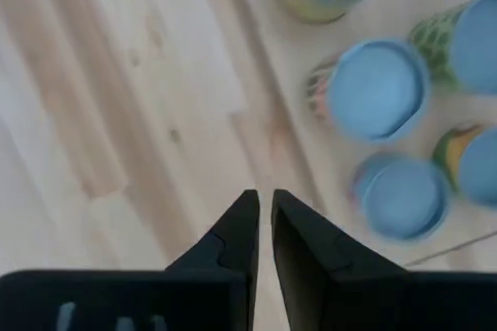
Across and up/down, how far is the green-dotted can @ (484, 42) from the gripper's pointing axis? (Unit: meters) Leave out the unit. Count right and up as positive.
(0.146, 0.045)
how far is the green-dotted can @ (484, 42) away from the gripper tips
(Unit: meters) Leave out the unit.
0.196
